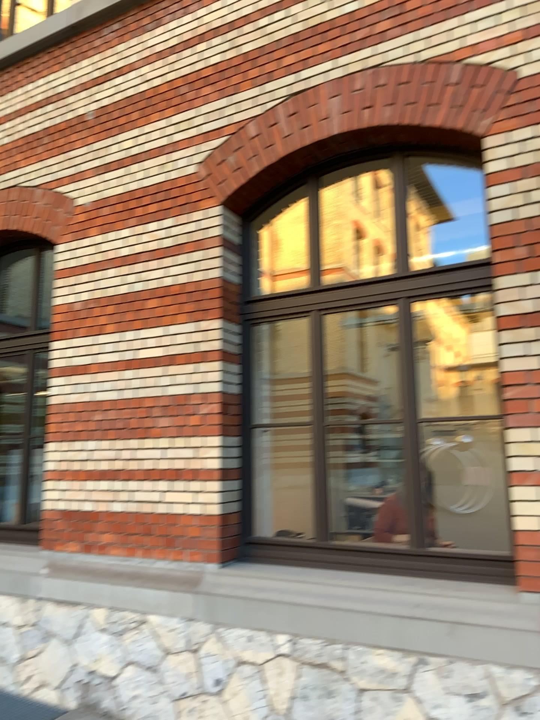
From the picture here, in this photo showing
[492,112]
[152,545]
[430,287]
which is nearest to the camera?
[492,112]

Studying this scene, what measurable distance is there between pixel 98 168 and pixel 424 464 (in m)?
3.33

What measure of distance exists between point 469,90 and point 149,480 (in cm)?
310

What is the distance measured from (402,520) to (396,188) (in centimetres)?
215

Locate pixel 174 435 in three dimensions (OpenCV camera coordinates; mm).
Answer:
(-629, 557, 3967)

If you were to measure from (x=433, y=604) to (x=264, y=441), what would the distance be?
176cm

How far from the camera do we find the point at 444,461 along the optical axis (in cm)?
405

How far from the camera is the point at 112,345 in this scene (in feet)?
14.3

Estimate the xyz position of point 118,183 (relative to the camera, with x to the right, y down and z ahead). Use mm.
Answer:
(-1159, -1302, 4582)

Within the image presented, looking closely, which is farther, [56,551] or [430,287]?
[56,551]

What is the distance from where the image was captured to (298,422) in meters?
4.32

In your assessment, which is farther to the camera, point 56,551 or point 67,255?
point 67,255

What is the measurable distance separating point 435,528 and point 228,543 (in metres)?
1.35

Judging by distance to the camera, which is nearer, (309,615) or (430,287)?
(309,615)

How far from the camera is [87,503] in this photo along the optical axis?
168 inches

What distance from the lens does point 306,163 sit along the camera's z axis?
395cm

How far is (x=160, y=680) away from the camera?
3619 mm

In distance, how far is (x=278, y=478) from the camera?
431cm

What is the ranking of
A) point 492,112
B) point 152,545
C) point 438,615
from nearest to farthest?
point 438,615
point 492,112
point 152,545

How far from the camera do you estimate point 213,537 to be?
372cm

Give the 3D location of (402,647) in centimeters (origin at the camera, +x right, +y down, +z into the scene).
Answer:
(66, 147, 297)

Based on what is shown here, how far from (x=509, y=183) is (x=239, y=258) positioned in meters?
1.74

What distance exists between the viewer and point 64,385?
14.9 ft
